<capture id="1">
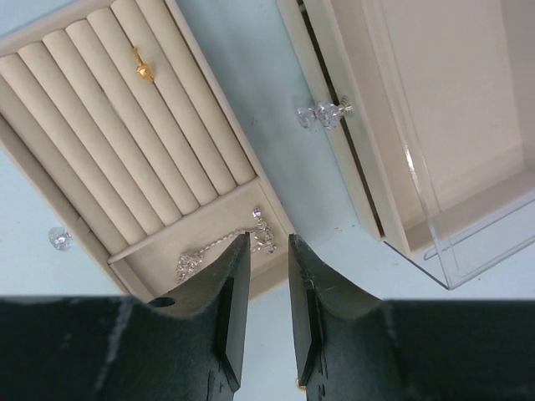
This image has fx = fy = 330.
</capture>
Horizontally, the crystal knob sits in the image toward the left.
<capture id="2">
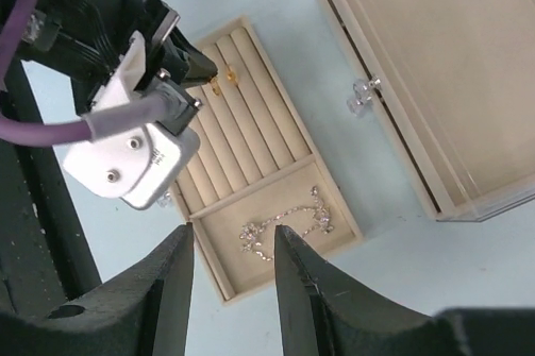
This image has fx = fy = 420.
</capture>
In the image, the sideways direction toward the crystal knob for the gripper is right.
